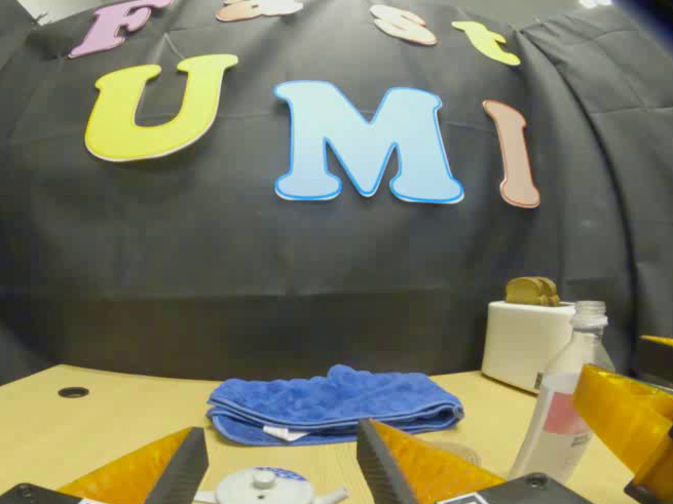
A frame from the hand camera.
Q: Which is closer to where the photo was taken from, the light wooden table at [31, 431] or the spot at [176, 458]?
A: the spot at [176, 458]
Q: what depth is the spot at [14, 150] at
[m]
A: 0.493 m
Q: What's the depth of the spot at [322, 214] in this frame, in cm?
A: 62.3 cm
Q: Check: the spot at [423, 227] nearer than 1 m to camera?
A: yes
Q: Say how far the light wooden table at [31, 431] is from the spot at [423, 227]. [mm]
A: 775 mm
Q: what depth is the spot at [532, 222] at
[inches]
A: 25.5 in
